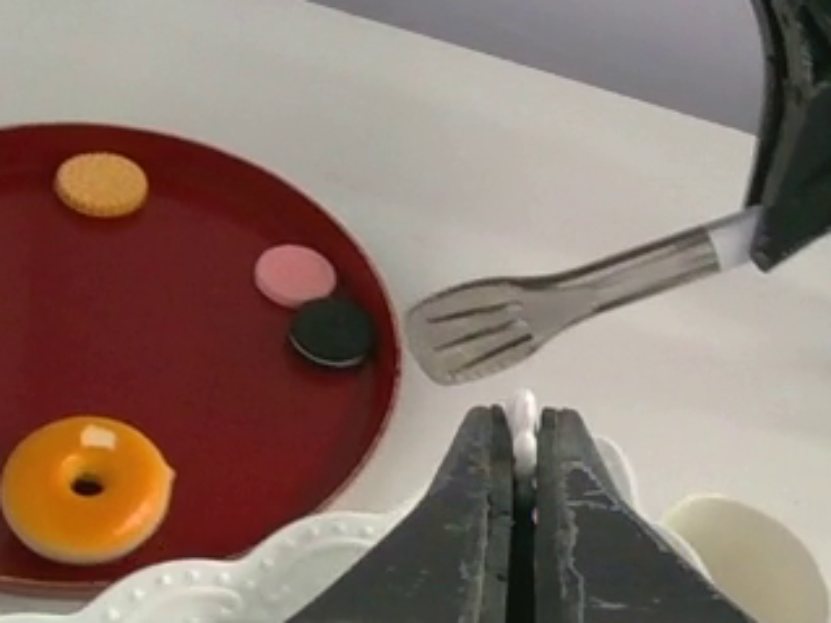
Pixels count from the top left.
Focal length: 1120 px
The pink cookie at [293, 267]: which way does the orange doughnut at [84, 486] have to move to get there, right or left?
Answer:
right
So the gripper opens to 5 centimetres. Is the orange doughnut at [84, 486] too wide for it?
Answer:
yes
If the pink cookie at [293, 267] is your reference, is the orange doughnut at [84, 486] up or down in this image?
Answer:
down
